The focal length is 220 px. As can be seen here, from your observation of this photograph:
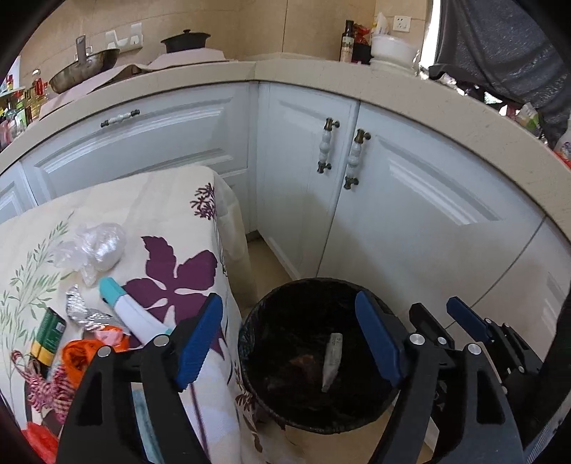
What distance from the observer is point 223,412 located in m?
0.097

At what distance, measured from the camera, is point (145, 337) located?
118 millimetres

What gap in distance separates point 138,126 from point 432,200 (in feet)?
2.280

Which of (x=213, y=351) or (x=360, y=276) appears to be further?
(x=360, y=276)

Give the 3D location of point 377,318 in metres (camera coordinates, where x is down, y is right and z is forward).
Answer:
(0.036, 0.040, 0.089)

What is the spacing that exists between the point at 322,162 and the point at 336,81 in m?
0.168

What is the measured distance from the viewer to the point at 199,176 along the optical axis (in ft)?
0.953

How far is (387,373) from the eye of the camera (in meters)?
0.067

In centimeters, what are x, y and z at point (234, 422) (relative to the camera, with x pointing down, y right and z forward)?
(11.3, -3.3, 9.7)

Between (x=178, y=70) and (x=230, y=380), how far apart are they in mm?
647

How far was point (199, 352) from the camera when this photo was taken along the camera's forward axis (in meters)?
0.081

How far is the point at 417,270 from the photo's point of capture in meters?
0.328

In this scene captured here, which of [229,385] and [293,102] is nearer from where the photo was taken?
[229,385]

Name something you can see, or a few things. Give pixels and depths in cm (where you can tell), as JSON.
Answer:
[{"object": "sachet", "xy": [330, 361], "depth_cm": 37.7}, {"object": "reddish scrap", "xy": [303, 361], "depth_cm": 38.8}, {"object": "orange wrapper", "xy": [79, 357]}, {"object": "clear plastic wad", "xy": [96, 246]}, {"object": "flowered tablecloth", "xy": [171, 221], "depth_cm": 21.4}, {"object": "black bin", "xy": [257, 321], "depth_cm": 33.2}]

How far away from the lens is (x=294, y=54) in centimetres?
56.5

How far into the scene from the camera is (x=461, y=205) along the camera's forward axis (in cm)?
22.9

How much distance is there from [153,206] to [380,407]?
15.98 inches

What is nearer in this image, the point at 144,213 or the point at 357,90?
the point at 144,213
